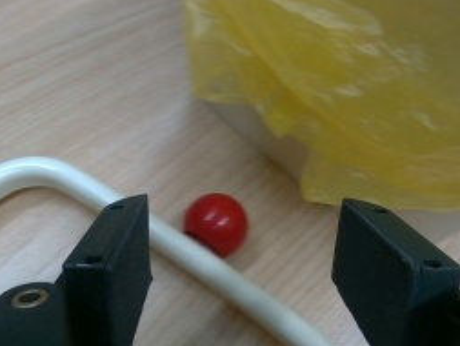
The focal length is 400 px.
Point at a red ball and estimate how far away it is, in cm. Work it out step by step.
Pixel: (217, 223)
Endpoints: (193, 204), (244, 238)
Span in the image = √((244 − 193)² + (238 − 204)²) = 61 px
Real span ≈ 2.3 cm
Depth = focal length × real span / span in the image = 400 × 2.3 / 61 = 15.1 cm
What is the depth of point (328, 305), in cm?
15.4
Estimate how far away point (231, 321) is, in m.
0.148
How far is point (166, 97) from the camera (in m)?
0.193
